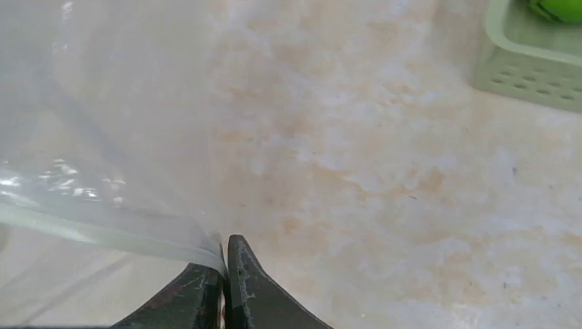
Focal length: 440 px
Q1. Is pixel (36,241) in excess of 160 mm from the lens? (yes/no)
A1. yes

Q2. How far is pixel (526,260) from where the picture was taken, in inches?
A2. roughly 12.8 in

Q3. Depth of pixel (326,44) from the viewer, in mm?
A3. roughly 378 mm

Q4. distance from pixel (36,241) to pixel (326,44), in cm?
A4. roughly 31.7 cm

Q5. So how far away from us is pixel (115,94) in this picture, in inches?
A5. roughly 15.5 in

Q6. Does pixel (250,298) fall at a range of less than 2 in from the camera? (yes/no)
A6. no

